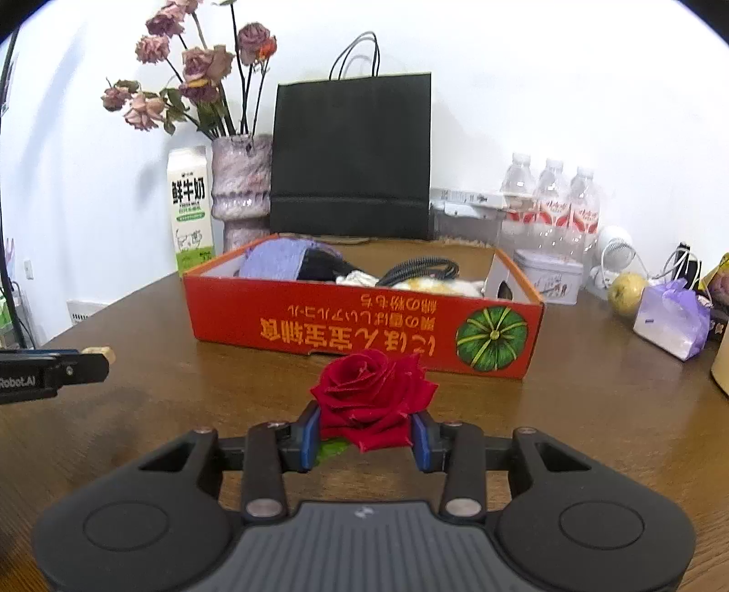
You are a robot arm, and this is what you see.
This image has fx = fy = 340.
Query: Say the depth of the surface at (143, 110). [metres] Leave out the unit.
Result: 0.361
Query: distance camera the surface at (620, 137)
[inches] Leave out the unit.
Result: 16.5
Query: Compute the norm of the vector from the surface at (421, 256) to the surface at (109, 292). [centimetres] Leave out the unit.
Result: 93.3
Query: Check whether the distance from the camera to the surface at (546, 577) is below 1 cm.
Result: Nope.
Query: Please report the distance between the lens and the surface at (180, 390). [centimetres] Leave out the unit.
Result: 24.4
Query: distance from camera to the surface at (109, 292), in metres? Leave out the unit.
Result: 0.816
